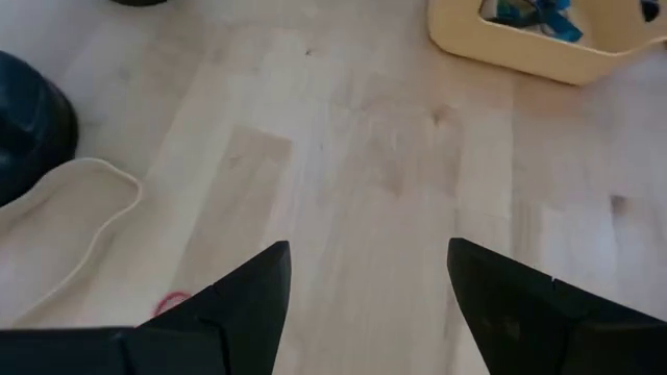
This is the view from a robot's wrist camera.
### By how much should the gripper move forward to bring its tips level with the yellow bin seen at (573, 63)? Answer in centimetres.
Around 23.0 centimetres forward.

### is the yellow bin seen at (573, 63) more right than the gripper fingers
yes

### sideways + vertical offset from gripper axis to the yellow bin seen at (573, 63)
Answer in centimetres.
The gripper should go 20.6 centimetres right and 6.1 centimetres up.

